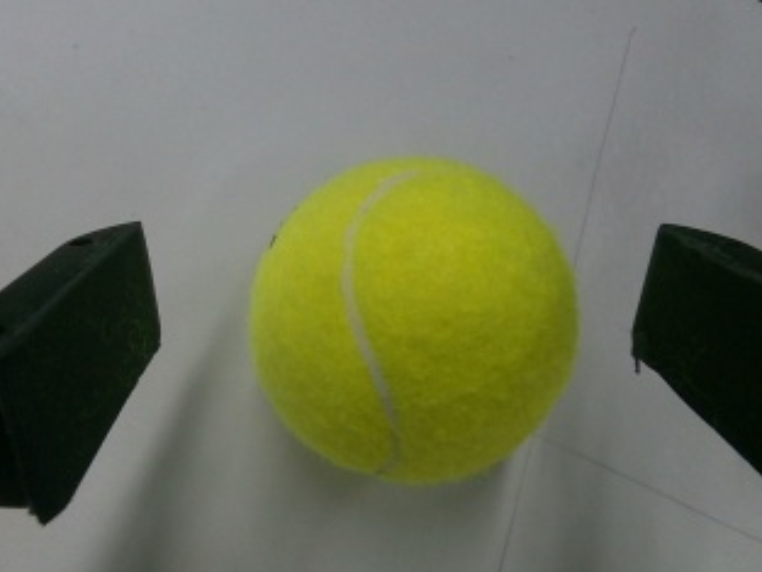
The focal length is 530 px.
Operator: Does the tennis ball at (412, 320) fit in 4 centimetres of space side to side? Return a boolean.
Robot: False
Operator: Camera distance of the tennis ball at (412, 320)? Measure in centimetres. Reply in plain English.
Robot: The tennis ball at (412, 320) sits about 8.2 centimetres away.
